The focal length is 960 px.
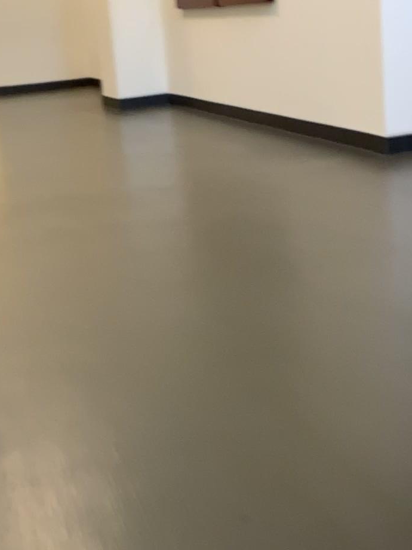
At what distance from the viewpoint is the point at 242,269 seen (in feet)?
10.3

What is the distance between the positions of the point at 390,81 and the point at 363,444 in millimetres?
3213

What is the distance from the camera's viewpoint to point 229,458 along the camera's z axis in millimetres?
1868

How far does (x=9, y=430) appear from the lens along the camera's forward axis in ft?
6.76

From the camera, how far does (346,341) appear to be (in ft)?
7.98

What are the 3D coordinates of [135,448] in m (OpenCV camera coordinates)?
(-0.14, 0.34, 1.94)

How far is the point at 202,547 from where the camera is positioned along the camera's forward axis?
1.57m

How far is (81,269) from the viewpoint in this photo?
3.27m

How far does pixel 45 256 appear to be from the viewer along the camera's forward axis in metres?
3.46

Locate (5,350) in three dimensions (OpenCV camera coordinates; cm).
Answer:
(-53, 20, 257)

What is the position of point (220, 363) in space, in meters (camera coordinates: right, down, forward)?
(0.04, 0.21, 2.36)

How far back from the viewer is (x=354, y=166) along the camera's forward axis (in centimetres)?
459

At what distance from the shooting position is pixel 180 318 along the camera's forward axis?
2721 mm
